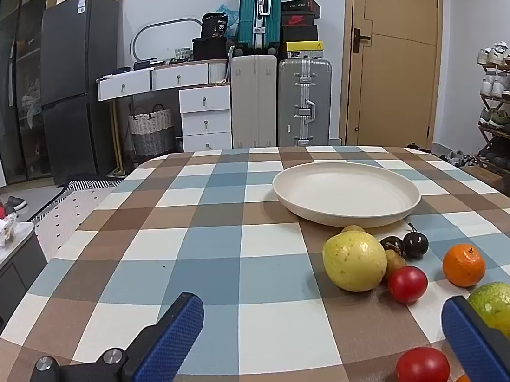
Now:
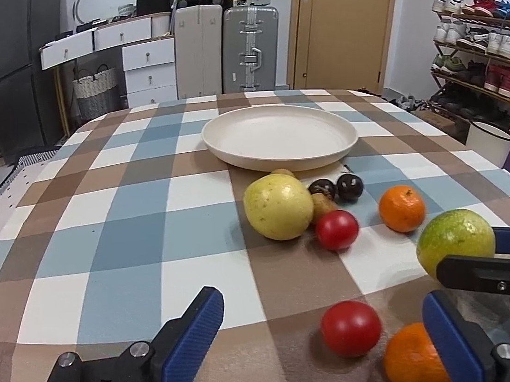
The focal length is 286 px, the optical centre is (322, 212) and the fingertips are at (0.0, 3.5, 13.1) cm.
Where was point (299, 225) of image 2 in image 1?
[375, 279]
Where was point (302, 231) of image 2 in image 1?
[376, 284]
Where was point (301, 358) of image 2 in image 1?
out of view
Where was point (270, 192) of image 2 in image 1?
[351, 247]
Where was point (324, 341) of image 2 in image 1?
out of view
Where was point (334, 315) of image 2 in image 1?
[409, 359]
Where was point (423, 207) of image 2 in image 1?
[484, 264]
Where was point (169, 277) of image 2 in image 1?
[246, 320]
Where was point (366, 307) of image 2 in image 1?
[437, 352]
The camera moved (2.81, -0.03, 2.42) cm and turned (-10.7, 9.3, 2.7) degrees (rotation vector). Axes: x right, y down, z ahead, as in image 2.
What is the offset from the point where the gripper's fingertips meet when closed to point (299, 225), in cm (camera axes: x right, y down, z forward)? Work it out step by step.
Match in image 1: (375, 279)
Lens distortion: small
Corrected for the turn = (375, 279) rotated by (10.7, -9.3, -2.7) degrees = (329, 222)
Shift in x = 329 − 299 = 30 px
Pixels from centre = 329 − 322 = 7 px
Depth = (focal length × move right − pixels from centre × move ahead) ÷ shift = (286 × 2.81 − 7 × 2.42) ÷ 30 = (803.66 − 16.94) ÷ 30 = 786.72 ÷ 30 = 26.2 cm
Right of the camera = (x − centre x) × depth ÷ focal length = (299 − 322) × 26.2 ÷ 286 = -2.1 cm
Down from the camera = (y − centre y) × depth ÷ focal length = (225 − 212) × 26.2 ÷ 286 = 1.2 cm
Offset = (right, down, depth) − fingertips = (-2.1, 1.2, 26.2) − (0.0, 3.5, 13.1) = (-2.1, -2.3, 13.1) cm
Between the fingers? no
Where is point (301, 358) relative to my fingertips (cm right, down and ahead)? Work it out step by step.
Match in image 1: out of view, so can't triangulate
Depth ≈ 17.9 cm
Right of the camera ≈ -1.4 cm
Down from the camera ≈ 10.0 cm
Offset = (right, down, depth) − fingertips = (-1.4, 10.0, 17.9) − (0.0, 3.5, 13.1) = (-1.4, 6.5, 4.8) cm
Between the fingers? no
